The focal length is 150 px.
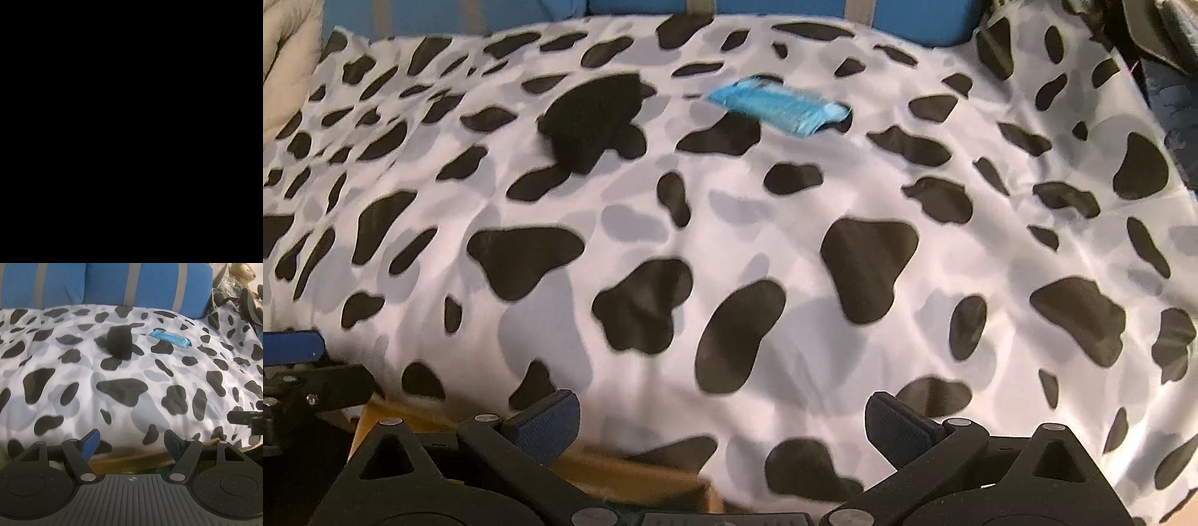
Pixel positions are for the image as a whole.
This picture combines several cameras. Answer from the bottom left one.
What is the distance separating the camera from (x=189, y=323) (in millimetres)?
547

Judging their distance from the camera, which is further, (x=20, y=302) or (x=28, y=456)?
(x=20, y=302)

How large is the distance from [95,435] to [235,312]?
0.787 m

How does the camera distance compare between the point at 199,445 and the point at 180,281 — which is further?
the point at 180,281

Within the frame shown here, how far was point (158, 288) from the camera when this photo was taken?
52.6 centimetres

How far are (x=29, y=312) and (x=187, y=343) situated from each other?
0.640m

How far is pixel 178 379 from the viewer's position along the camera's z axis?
0.359 meters

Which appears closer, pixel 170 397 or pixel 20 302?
pixel 170 397

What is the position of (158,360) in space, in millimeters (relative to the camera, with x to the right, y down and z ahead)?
(73, -93, 396)

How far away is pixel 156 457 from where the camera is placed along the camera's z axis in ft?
0.792

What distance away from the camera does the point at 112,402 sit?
0.953ft

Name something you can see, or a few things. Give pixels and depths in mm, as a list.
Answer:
- light blue soft packet [170, 338]: 462 mm
- cow-print bed cover [73, 384]: 289 mm

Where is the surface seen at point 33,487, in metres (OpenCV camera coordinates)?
(-0.043, 0.040, 0.046)

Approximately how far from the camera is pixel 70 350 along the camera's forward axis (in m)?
0.356

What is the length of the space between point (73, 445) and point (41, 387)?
0.793ft

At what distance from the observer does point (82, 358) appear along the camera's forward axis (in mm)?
346

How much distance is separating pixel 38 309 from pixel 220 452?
28.59 inches

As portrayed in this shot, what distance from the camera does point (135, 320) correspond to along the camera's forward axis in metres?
0.532
